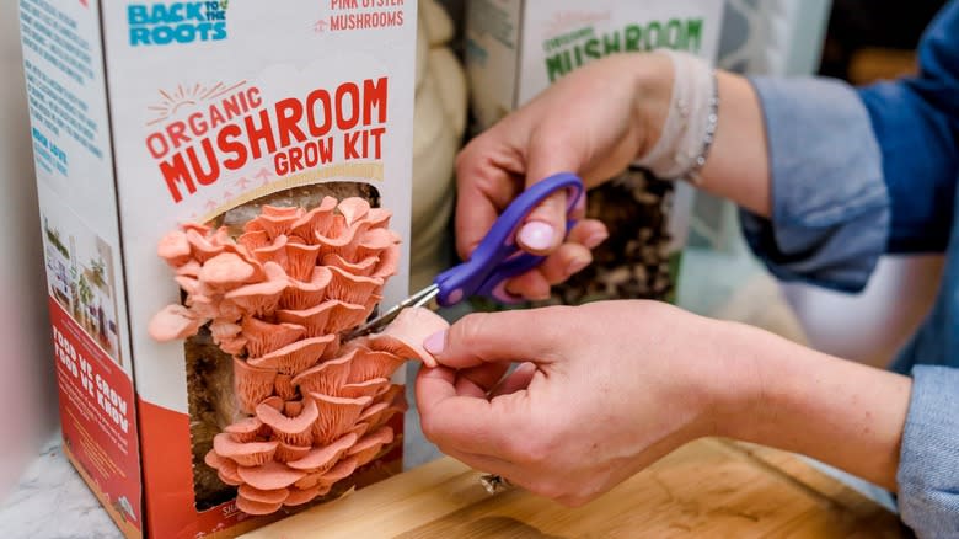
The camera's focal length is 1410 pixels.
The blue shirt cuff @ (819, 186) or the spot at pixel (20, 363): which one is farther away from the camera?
blue shirt cuff @ (819, 186)
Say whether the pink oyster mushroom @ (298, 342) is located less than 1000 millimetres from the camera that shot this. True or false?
True
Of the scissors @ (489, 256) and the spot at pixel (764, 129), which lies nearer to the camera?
scissors @ (489, 256)
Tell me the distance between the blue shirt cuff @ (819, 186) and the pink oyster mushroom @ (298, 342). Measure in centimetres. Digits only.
38.6
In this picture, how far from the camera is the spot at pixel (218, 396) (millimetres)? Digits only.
590
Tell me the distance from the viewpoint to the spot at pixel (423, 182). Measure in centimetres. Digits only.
74.0
